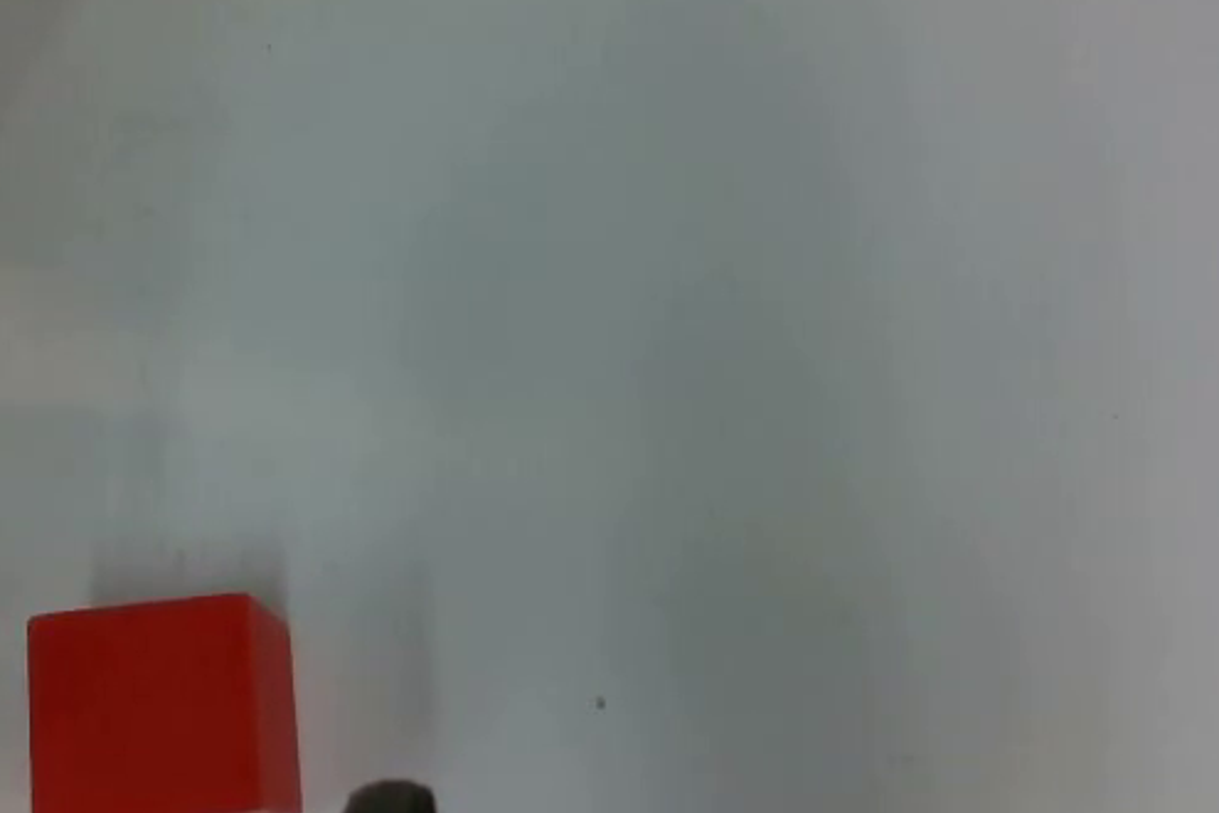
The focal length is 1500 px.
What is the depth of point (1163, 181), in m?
0.405
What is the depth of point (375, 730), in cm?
37.6
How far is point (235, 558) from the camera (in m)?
0.389
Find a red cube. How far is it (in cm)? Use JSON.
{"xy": [158, 698], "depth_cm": 32.9}
